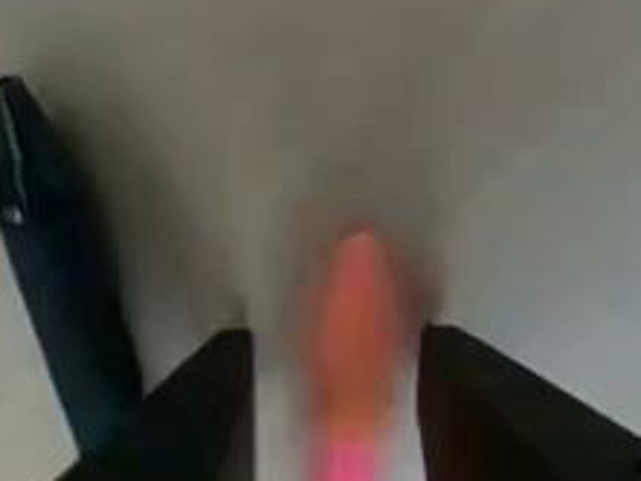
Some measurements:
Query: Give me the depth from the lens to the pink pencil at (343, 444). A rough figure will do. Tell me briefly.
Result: Approximately 12 centimeters.
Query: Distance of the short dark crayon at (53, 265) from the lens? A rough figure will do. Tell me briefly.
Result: 10 centimeters from the camera.
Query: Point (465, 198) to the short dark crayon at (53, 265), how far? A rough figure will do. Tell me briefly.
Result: Looks like 5 centimeters.
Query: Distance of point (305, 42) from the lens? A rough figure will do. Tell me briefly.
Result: 10 centimeters, roughly.
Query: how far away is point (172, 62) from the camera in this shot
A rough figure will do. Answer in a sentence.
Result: It's 10 centimeters away.
